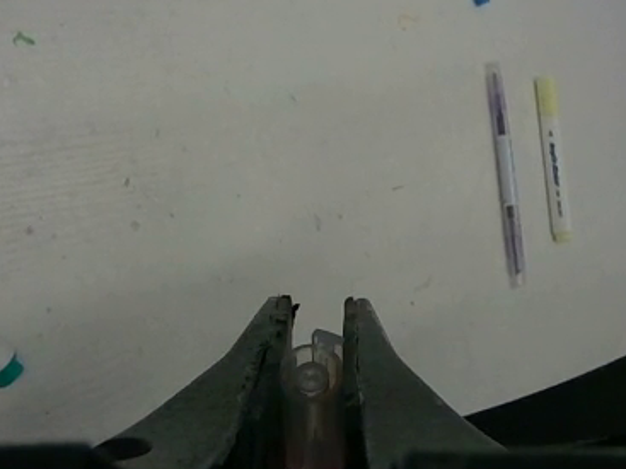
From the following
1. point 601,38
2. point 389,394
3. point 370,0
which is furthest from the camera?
point 601,38

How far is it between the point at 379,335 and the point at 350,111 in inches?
10.39

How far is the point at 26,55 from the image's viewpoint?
0.884ft

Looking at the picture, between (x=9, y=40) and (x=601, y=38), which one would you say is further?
(x=601, y=38)

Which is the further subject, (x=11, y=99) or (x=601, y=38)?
(x=601, y=38)

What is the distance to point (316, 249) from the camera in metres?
0.34

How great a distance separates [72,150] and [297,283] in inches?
4.79

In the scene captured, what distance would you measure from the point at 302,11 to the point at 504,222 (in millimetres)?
192

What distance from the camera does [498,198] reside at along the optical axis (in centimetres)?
43.8

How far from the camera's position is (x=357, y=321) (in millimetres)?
125

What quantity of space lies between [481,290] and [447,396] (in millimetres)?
71

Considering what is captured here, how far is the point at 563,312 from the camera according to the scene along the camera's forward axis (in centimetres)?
46.3

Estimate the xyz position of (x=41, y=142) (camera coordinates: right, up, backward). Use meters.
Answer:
(-0.107, 0.037, -0.269)

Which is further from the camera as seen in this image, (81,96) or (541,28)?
(541,28)

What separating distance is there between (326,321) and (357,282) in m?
0.03

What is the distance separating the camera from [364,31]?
38.3 centimetres

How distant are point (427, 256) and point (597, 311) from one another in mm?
184

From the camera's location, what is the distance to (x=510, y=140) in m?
0.45

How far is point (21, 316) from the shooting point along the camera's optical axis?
0.26 metres

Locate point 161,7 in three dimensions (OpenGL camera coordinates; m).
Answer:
(-0.070, 0.105, -0.307)

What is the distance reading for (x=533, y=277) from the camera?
448mm

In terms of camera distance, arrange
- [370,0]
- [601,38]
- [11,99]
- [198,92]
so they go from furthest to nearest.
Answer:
[601,38], [370,0], [198,92], [11,99]

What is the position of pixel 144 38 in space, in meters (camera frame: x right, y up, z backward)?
(-0.075, 0.088, -0.300)
